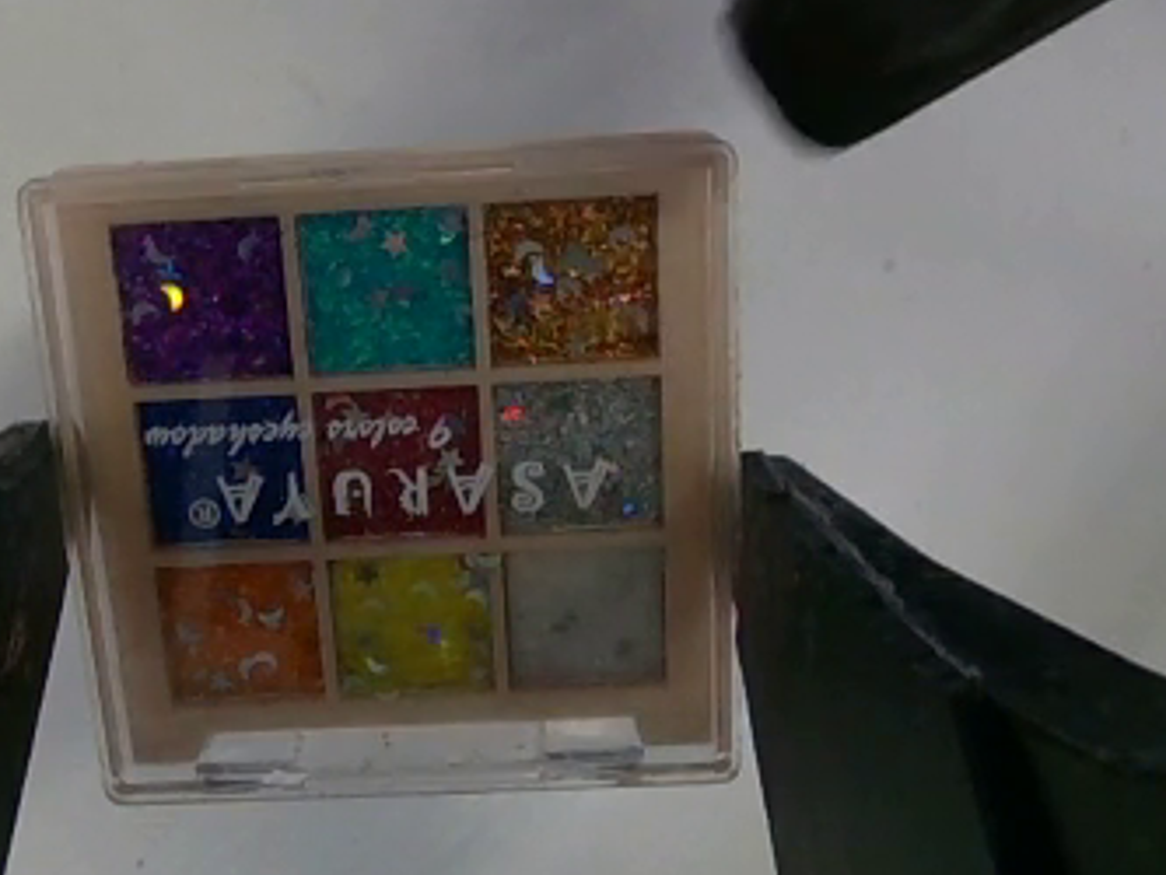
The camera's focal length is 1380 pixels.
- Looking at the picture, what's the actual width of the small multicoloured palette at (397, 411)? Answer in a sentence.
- It's about 0.070 m across.
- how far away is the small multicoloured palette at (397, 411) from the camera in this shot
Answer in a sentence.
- It's 0.143 m away.
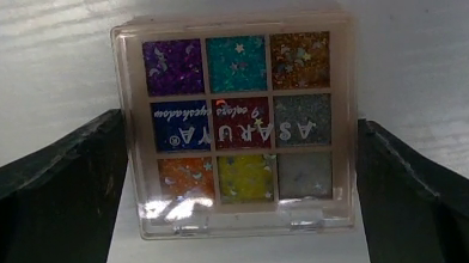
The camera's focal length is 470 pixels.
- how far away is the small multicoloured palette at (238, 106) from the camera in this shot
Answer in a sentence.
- It's 0.142 m away.
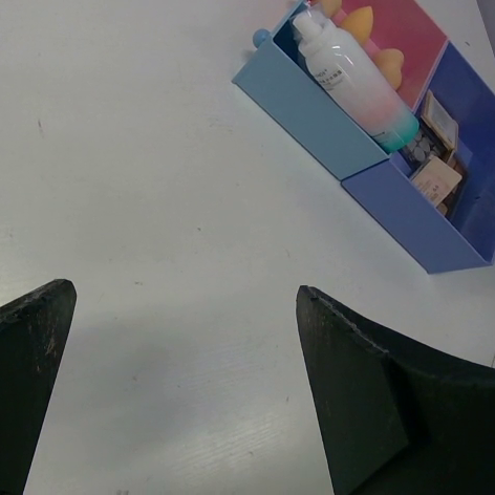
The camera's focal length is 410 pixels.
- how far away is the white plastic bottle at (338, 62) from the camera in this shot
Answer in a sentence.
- It's 0.350 m away.
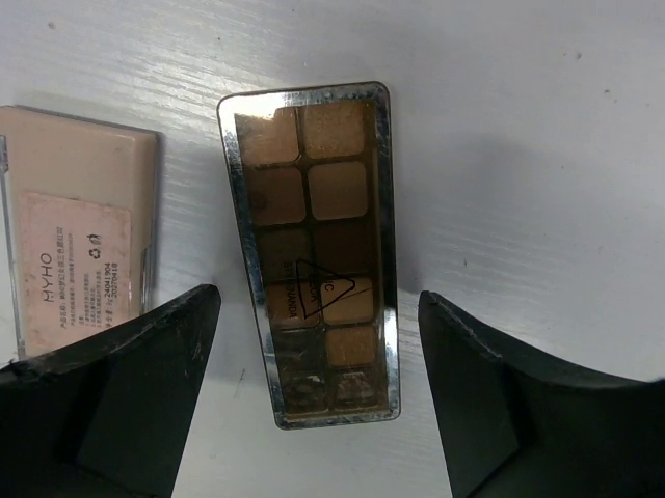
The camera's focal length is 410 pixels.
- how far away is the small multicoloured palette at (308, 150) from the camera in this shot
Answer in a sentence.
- It's 0.131 m away.
